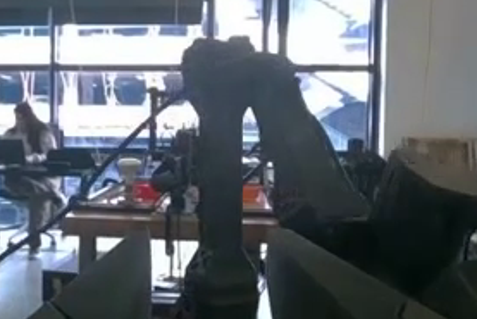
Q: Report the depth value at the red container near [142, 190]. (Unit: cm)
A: approximately 217.1 centimetres
